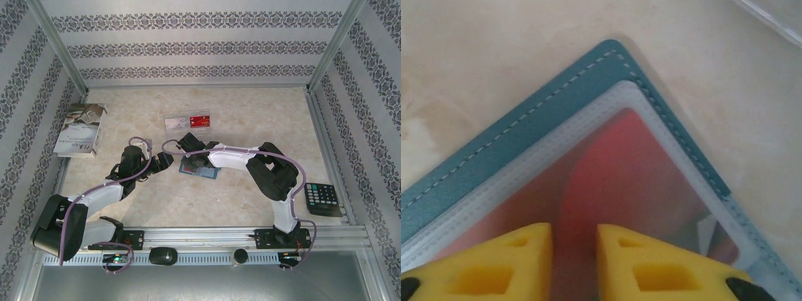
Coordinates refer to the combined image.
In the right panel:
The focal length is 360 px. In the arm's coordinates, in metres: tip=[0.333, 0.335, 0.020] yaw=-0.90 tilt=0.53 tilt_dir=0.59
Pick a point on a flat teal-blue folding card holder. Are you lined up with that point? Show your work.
Flat teal-blue folding card holder: pixel (455, 176)
Going straight down, the gripper lands at: (573, 234)
Error right in the picture ≈ -0.034 m
Error up in the picture ≈ 0.017 m
Picture right, in the arm's axes = (cos(yaw), sin(yaw)) = (cos(-0.90), sin(-0.90)) = (0.622, -0.783)
Picture up, in the arm's axes = (-sin(yaw), cos(yaw)) = (0.783, 0.622)
Move = error right · picture right + error up · picture up = -0.034 · (0.622, -0.783) + 0.017 · (0.783, 0.622) = (-0.008, 0.037) m
Goal = tip + move = (0.333, 0.335) + (-0.008, 0.037) = (0.325, 0.372) m
Distance to move = √((-0.008)² + 0.037²) = 0.038 m
Lined up (within 0.02 m)? 0.038 ≥ 0.02, so no
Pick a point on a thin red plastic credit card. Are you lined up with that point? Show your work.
Thin red plastic credit card: pixel (622, 157)
Going straight down, the gripper lands at: (573, 234)
Error right in the picture ≈ 0.015 m
Error up in the picture ≈ 0.022 m
Picture right, in the arm's axes = (cos(yaw), sin(yaw)) = (cos(-0.90), sin(-0.90)) = (0.622, -0.783)
Picture up, in the arm's axes = (-sin(yaw), cos(yaw)) = (0.783, 0.622)
Move = error right · picture right + error up · picture up = 0.015 · (0.622, -0.783) + 0.022 · (0.783, 0.622) = (0.027, 0.002) m
Goal = tip + move = (0.333, 0.335) + (0.027, 0.002) = (0.360, 0.337) m
Distance to move = √(0.027² + 0.002²) = 0.027 m
Lined up (within 0.02 m)? 0.027 ≥ 0.02, so no
